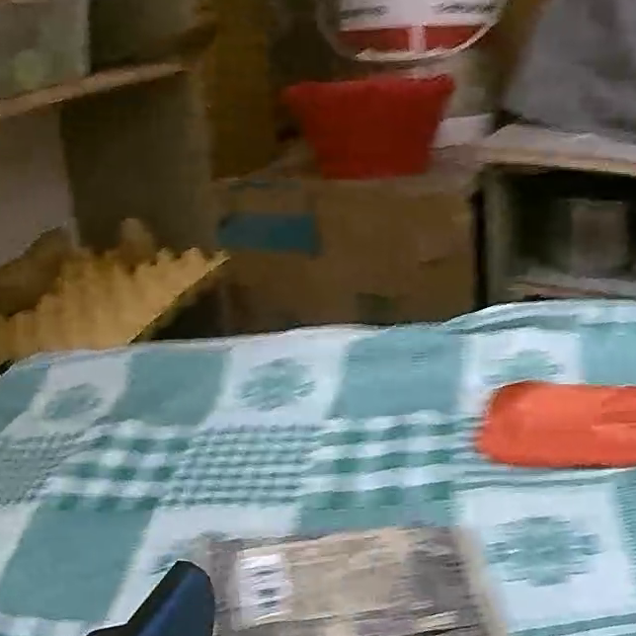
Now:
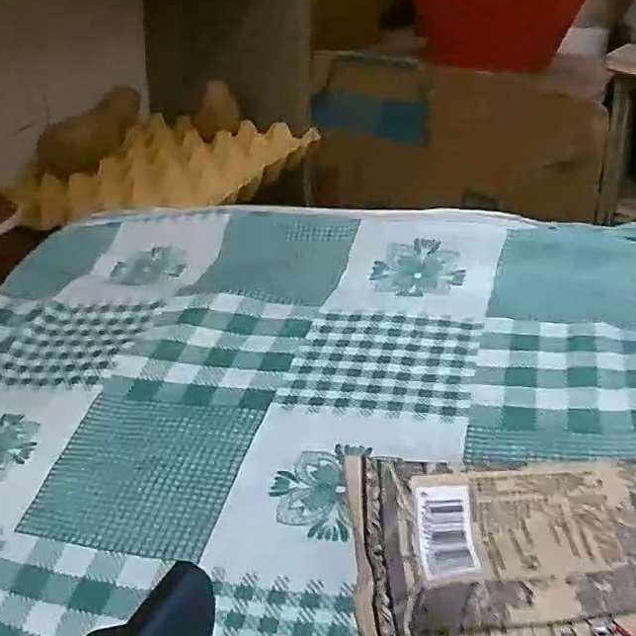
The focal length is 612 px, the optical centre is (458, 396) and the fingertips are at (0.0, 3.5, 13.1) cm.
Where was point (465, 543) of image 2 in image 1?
[276, 596]
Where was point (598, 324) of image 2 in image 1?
[420, 413]
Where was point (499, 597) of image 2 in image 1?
[297, 632]
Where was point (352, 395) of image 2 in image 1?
[216, 494]
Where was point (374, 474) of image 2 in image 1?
[220, 551]
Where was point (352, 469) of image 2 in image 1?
[205, 549]
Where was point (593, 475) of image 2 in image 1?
[380, 538]
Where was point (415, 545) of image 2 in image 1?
[241, 600]
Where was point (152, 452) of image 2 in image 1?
[75, 547]
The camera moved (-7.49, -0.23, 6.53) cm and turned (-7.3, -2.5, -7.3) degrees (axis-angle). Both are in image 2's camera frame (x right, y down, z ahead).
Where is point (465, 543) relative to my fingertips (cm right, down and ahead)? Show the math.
In image 1: (276, 596)
Lens distortion: too large to triangulate
Depth by eye ~ 18.5 cm
Right of the camera ~ 0.2 cm
Down from the camera ~ 4.6 cm
Offset = (right, down, depth) - fingertips = (0.2, 4.6, 18.5) - (0.0, 3.5, 13.1) = (0.2, 1.1, 5.4) cm
Between the fingers? no
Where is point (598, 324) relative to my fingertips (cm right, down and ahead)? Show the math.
In image 1: (420, 413)
Lens distortion: small
Corrected for the turn = (420, 413) rotated by (7.3, 2.5, 7.3) degrees = (450, 332)
Shift in x = 450 - 598 = -148 px
Pixels from centre = 450 - 458 = -8 px
Depth = (focal length * move right - pixels from centre * move ahead) / shift = (612 * (-7.49) - (-8) * 6.53) / (-148) = (-4583.88 - (-52.24)) / (-148) = -4531.64 / (-148) = 30.6 cm
Right of the camera ~ 7.2 cm
Down from the camera ~ -3.7 cm
Offset = (right, down, depth) - fingertips = (7.2, -3.7, 30.6) - (0.0, 3.5, 13.1) = (7.2, -7.2, 17.5) cm
Between the fingers? no
